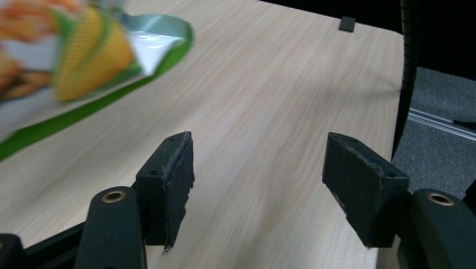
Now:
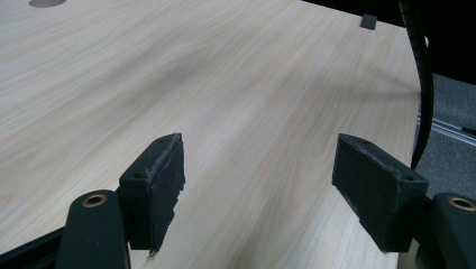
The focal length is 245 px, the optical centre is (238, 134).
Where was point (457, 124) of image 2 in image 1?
[448, 118]
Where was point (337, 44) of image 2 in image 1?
[316, 47]
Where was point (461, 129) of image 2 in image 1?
[453, 122]
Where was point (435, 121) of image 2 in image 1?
[425, 115]
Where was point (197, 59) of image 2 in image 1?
[173, 71]
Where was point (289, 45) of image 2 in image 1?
[267, 51]
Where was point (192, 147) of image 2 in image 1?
hidden
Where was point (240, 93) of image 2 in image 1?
[218, 104]
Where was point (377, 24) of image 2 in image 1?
[356, 26]
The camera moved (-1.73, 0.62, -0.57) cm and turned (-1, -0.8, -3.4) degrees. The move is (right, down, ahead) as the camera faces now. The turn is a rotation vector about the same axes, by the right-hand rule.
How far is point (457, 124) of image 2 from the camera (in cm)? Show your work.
In image 1: (448, 118)
Lens distortion: small
Corrected for the turn = (448, 118) rotated by (1, 0.8, 3.4) degrees = (455, 126)
Parallax in x = 455 - 457 = -2 px, too small to triangulate
Depth by eye: about 112.8 cm
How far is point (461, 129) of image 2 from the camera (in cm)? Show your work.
In image 1: (453, 122)
Lens distortion: small
Corrected for the turn = (453, 122) rotated by (1, 0.8, 3.4) degrees = (460, 131)
Parallax in y = 131 - 129 = 2 px, too small to triangulate
Depth by eye: about 111.1 cm
